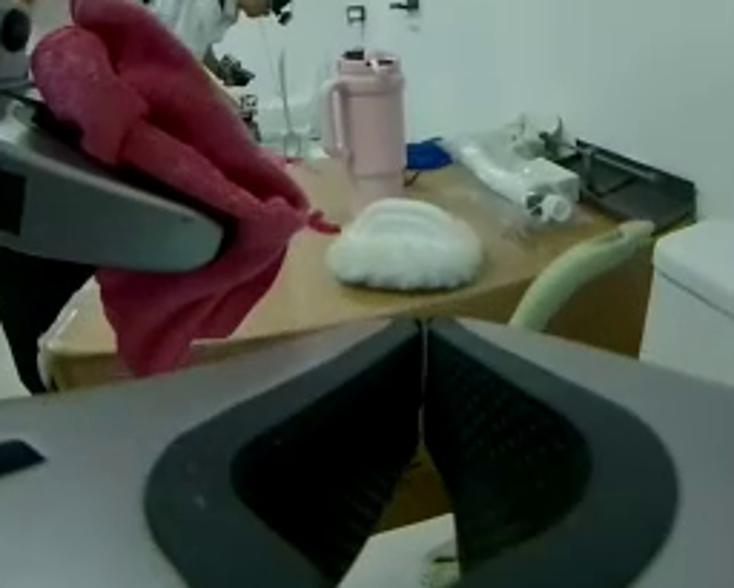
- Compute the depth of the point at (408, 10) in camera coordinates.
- Roughly 163.2 cm
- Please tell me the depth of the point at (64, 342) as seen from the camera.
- Roughly 47.0 cm
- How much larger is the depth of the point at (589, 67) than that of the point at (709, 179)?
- Roughly 19.1 cm
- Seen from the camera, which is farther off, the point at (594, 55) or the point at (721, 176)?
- The point at (594, 55)
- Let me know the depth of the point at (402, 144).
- Roughly 58.7 cm
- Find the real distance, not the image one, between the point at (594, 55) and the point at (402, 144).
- Roughly 44.5 cm
